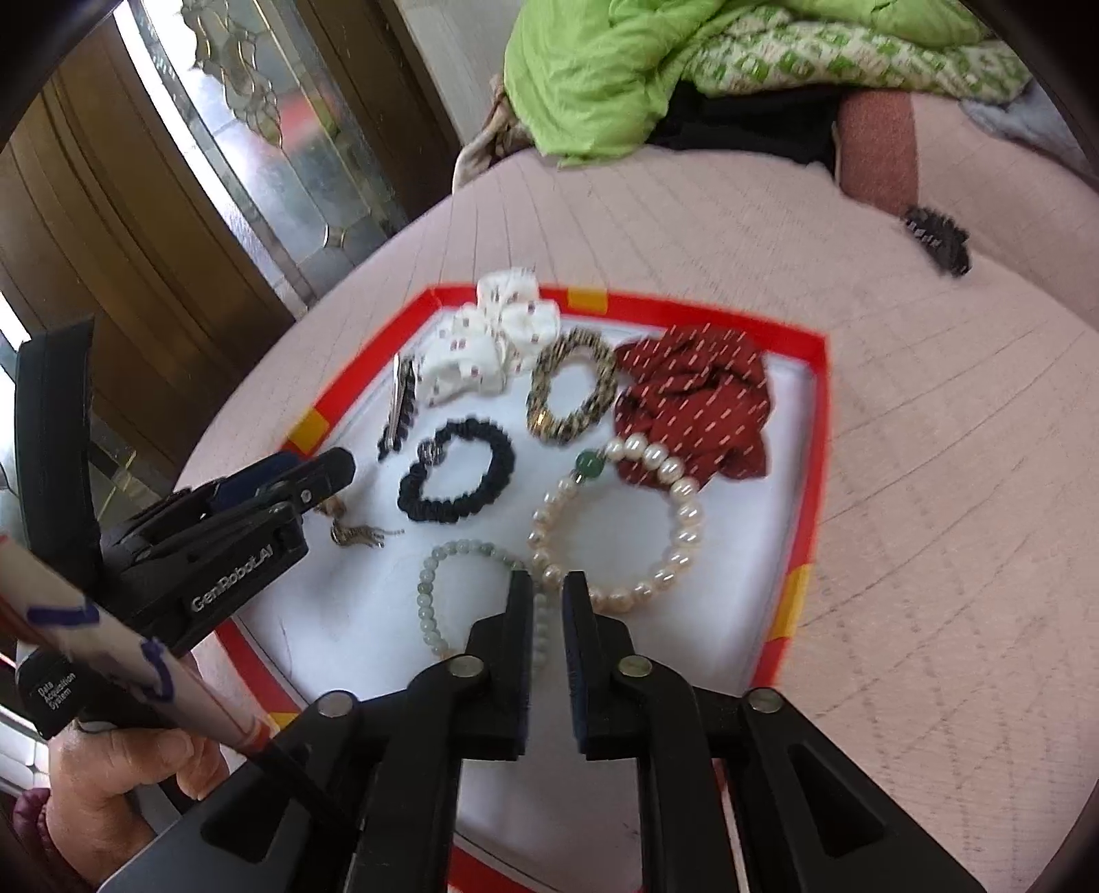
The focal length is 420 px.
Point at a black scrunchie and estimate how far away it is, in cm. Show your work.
Pixel: (471, 429)
Opposite edges: (405, 512), (506, 435)
Size in pixels = √((506 − 405)² + (512 − 435)²) = 127 px
Real size ≈ 5.9 cm
Depth = focal length × real size / size in pixels = 420 × 5.9 / 127 = 19.5 cm
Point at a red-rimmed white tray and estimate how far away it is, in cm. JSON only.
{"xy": [551, 819], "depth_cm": 11.1}
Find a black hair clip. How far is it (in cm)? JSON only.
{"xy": [402, 401], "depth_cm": 22.9}
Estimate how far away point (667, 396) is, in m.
0.165
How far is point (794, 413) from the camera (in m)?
0.175
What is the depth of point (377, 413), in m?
0.251
